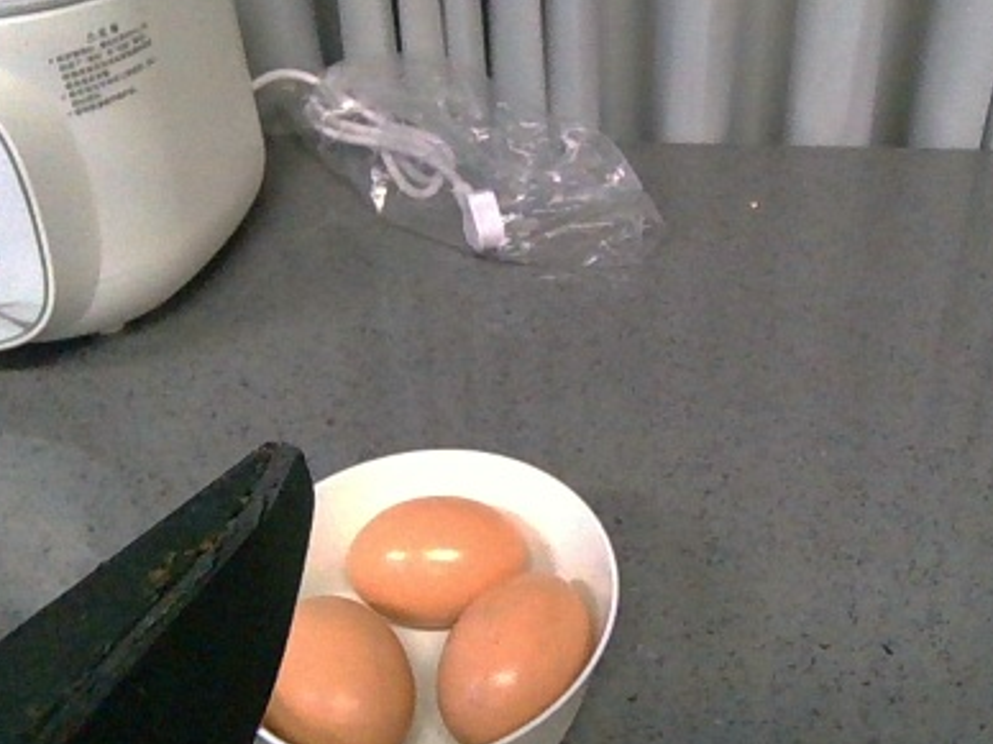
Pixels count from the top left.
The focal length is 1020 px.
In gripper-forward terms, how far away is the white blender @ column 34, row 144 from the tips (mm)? The white blender @ column 34, row 144 is 293 millimeters ahead.
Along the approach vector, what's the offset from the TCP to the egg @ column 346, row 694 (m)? About 0.106 meters, forward only.
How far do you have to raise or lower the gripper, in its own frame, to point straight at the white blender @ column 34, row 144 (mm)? For the arm to point straight at the white blender @ column 34, row 144, its up/down shift in the gripper's own frame is 97 millimeters down.
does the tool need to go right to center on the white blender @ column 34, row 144 Nope
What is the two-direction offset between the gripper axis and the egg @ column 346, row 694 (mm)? Aligning the claw with the egg @ column 346, row 694 in the end effector's frame takes 85 millimeters left and 180 millimeters down.
